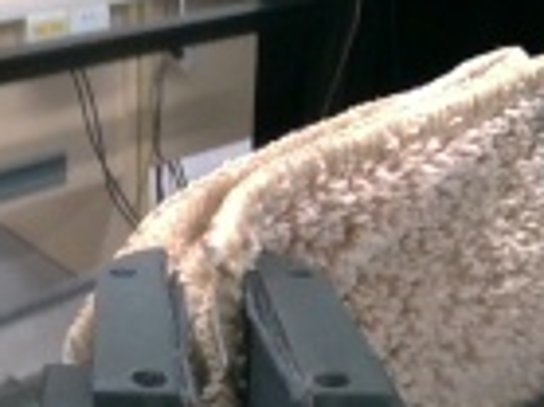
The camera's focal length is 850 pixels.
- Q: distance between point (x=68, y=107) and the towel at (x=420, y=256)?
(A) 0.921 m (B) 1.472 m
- (B) 1.472 m
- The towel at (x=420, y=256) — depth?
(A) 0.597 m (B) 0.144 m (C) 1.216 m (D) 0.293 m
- (B) 0.144 m
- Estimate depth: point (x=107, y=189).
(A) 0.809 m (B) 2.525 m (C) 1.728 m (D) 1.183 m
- (C) 1.728 m
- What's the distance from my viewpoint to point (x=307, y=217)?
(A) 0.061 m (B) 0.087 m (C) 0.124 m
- (C) 0.124 m
